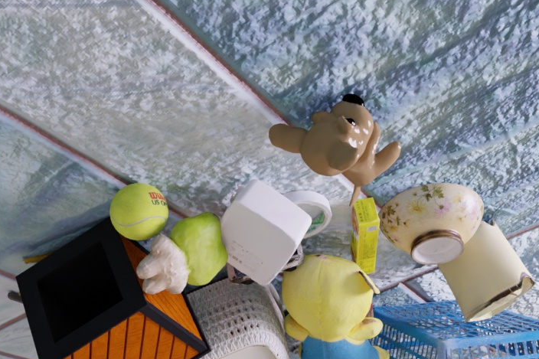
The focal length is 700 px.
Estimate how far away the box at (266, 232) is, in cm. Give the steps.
Edge pixels: (288, 199), (237, 271)
True span ≈ 10.9 cm
Span in pixels = √((288 − 237)² + (271 − 199)²) = 88 px
Distance = focal length × true span / span in pixels = 700 × 10.9 / 88 = 86.7 cm
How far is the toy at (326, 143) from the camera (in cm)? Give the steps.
Edge pixels: (273, 124), (353, 203)
True span ≈ 12.1 cm
Span in pixels = √((353 − 273)² + (203 − 124)²) = 112 px
Distance = focal length × true span / span in pixels = 700 × 12.1 / 112 = 75.6 cm
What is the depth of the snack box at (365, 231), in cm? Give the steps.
Edge pixels: (368, 197), (364, 272)
True span ≈ 10.5 cm
Span in pixels = √((368 − 364)² + (272 − 197)²) = 75 px
Distance = focal length × true span / span in pixels = 700 × 10.5 / 75 = 98.0 cm
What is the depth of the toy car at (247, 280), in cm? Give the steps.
Edge pixels: (227, 277), (304, 257)
True span ≈ 10.9 cm
Span in pixels = √((304 − 227)² + (277 − 257)²) = 80 px
Distance = focal length × true span / span in pixels = 700 × 10.9 / 80 = 95.4 cm
